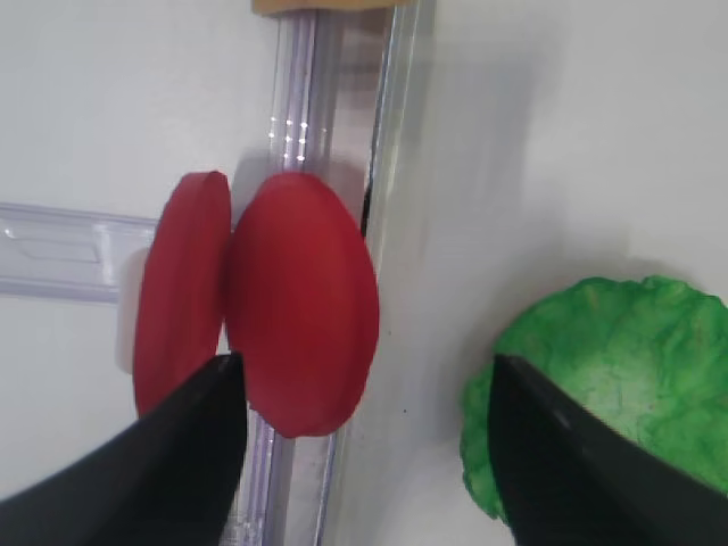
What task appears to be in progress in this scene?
The gripper appears to be picking up or arranging toy food pieces on a light surface.
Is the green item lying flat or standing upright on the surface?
The green item is lying flat on the surface.
Quick sanity check: is the tomato slices at pixel [303, 302] closer than 1.6 centimetres to the end effector tips?
no
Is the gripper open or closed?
The gripper is open.
